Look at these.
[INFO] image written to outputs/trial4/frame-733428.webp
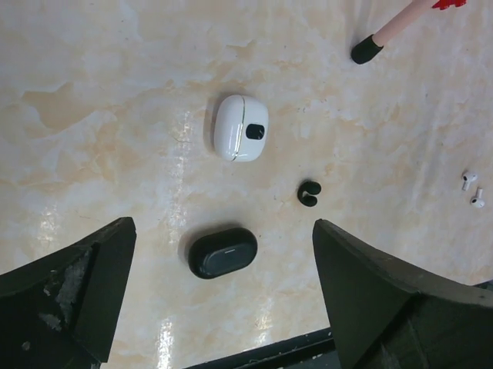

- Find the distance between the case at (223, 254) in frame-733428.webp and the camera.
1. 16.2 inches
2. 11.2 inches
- 2. 11.2 inches
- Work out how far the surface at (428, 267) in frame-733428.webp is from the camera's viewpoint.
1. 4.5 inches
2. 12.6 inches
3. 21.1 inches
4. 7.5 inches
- 3. 21.1 inches
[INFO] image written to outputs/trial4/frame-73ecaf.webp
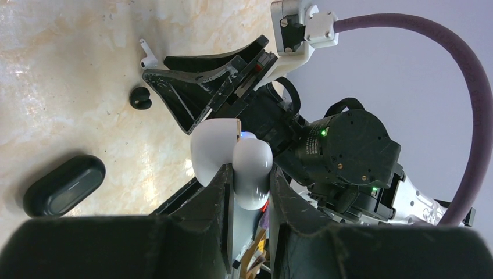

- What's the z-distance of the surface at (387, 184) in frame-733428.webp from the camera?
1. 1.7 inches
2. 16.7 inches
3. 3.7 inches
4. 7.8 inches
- 2. 16.7 inches
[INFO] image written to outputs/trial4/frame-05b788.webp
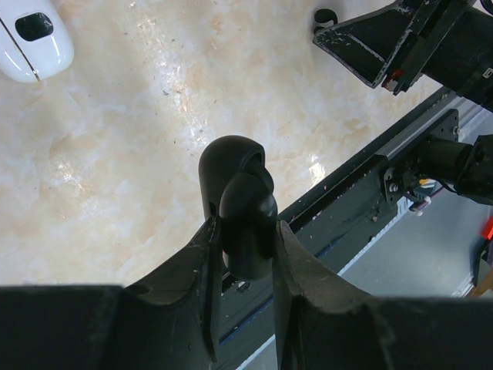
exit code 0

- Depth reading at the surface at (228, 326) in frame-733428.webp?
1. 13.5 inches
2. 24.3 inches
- 1. 13.5 inches
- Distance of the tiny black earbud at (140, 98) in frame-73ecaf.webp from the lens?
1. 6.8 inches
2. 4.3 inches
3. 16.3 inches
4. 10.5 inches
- 4. 10.5 inches
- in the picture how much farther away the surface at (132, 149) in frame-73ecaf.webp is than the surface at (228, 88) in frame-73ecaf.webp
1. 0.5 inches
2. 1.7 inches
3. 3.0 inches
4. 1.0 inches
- 3. 3.0 inches
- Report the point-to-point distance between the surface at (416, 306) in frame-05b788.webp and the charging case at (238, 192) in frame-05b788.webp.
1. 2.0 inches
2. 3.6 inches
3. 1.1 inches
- 2. 3.6 inches
